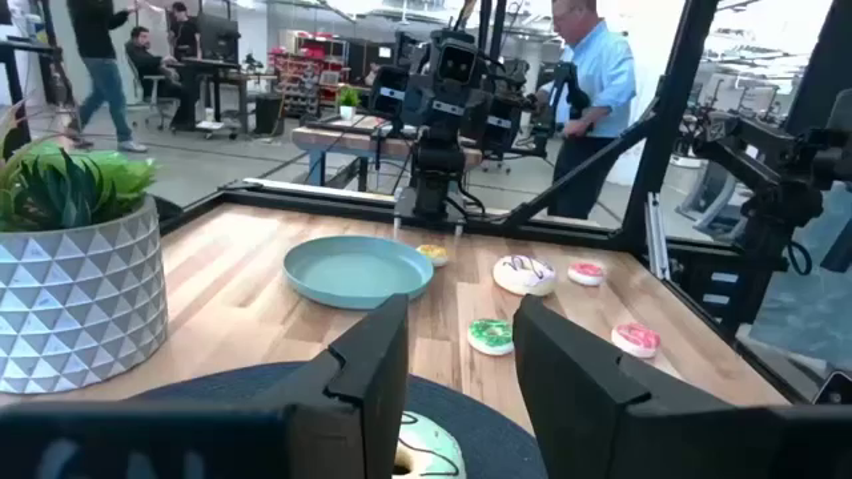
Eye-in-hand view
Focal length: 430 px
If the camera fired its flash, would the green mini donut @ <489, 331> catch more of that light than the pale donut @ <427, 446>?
no
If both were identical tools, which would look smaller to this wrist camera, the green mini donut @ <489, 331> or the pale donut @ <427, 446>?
the green mini donut
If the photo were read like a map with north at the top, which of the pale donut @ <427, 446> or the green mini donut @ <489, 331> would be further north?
the green mini donut
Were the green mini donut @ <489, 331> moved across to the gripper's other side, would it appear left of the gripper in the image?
yes
